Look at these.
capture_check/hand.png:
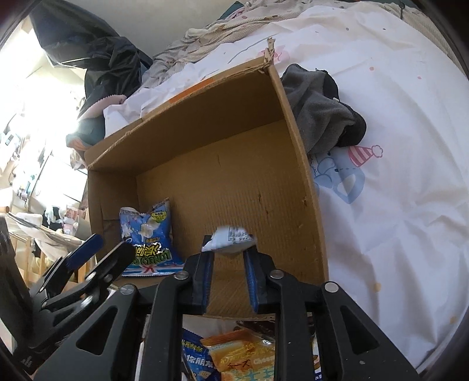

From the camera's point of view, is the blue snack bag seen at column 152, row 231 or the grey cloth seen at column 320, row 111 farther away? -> The blue snack bag
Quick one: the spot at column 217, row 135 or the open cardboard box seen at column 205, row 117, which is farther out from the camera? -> The spot at column 217, row 135
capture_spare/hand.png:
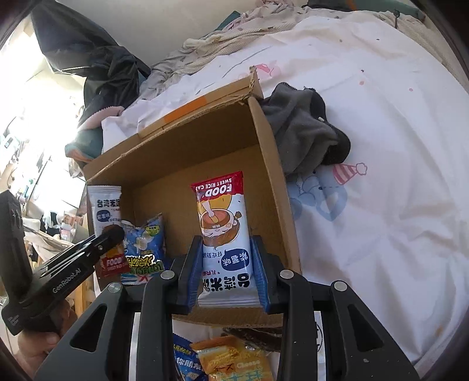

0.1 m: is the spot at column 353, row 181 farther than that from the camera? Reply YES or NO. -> YES
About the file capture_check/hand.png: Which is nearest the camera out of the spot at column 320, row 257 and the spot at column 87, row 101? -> The spot at column 320, row 257
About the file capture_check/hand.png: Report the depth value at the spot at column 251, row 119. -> 0.187 m
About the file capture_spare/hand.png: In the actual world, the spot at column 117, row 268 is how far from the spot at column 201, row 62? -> 0.831 m
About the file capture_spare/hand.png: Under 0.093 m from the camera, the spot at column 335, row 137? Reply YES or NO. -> NO
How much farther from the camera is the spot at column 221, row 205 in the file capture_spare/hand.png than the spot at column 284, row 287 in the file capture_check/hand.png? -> 0.051 m
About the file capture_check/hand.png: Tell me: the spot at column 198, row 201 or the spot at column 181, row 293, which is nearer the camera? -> The spot at column 181, row 293
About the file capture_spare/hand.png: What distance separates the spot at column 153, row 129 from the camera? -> 0.350 m
